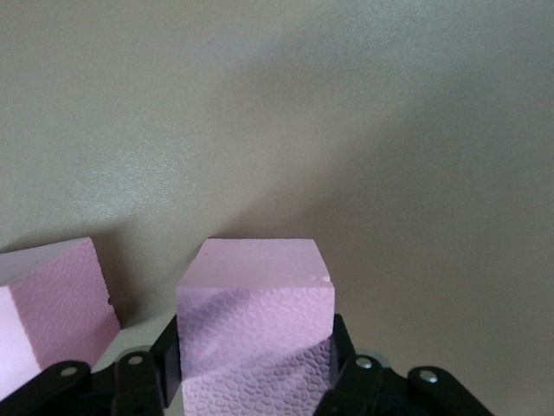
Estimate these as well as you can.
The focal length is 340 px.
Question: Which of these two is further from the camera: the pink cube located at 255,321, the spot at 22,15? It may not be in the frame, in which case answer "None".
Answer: spot at 22,15

